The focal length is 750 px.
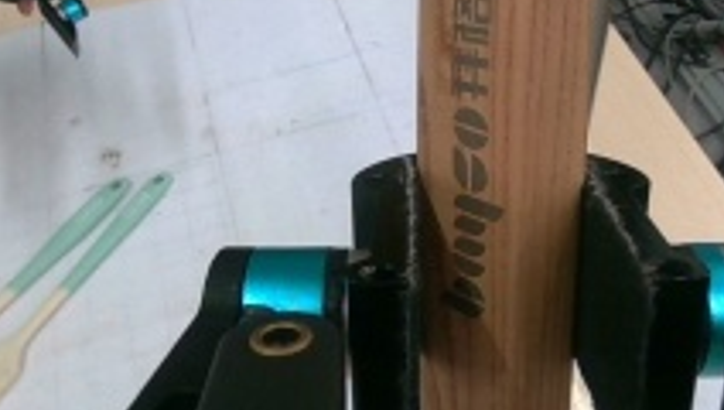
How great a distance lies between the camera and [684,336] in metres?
0.073

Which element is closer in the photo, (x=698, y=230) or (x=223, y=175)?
(x=698, y=230)

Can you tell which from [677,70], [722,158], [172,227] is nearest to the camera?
[172,227]

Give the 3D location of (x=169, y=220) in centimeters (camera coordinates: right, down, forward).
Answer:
(-13.3, 1.0, 53.0)

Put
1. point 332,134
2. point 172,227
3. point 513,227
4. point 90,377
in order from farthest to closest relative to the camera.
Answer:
1. point 332,134
2. point 172,227
3. point 90,377
4. point 513,227

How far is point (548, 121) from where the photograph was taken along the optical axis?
8.7 centimetres

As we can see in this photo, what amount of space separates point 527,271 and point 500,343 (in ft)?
0.033

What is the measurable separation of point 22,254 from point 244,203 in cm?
15.4

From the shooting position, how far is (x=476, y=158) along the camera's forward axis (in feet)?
0.291

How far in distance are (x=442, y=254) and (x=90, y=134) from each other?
21.23 inches

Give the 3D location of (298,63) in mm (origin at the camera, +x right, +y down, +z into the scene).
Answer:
(-50, -115, 605)

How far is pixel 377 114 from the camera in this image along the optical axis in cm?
56.5

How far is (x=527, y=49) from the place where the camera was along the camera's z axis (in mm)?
84

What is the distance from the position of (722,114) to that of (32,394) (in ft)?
4.042

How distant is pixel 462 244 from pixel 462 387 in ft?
0.065

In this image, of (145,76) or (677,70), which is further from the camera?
(677,70)

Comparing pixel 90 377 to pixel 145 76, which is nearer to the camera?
pixel 90 377

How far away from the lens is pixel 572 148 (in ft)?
0.293

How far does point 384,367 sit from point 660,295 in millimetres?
29

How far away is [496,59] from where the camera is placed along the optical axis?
0.278 feet

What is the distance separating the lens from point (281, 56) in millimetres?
612

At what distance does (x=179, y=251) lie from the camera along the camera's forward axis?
51.4 cm

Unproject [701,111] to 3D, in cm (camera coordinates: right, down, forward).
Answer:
(63.2, -17.5, 133.1)
